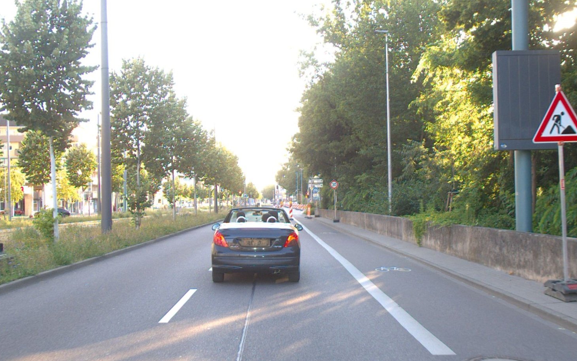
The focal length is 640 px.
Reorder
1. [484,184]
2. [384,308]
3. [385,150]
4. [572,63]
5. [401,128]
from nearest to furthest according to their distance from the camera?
[384,308]
[572,63]
[484,184]
[401,128]
[385,150]

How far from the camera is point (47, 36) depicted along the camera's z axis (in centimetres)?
1664

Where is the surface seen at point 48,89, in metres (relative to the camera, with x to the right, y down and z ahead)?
(-6.26, -2.26, 16.86)

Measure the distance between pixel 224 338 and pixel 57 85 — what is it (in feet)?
38.7

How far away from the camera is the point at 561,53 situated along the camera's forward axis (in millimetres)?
14902

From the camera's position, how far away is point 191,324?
26.4 feet

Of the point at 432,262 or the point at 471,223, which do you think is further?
the point at 471,223

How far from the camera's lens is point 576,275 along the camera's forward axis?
954cm

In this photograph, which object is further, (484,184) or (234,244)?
(484,184)

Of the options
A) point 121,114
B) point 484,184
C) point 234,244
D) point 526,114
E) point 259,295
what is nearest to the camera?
point 259,295

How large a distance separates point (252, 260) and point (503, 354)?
562 centimetres

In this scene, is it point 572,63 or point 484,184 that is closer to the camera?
point 572,63

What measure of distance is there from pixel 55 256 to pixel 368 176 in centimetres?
2665

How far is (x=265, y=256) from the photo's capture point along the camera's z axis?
11.2m

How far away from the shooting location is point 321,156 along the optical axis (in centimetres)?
5873

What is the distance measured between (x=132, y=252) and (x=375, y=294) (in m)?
10.6

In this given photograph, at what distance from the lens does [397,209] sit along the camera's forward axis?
94.4 ft

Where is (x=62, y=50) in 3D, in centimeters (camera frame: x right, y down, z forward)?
(-581, -319, 1664)

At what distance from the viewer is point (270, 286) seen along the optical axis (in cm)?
1154

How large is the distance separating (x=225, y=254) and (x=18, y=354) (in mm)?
5098

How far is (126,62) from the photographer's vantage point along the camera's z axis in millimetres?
27729

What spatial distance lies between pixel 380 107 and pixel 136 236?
13.7m

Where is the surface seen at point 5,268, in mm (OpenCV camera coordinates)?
(-5445, 1622, 12385)
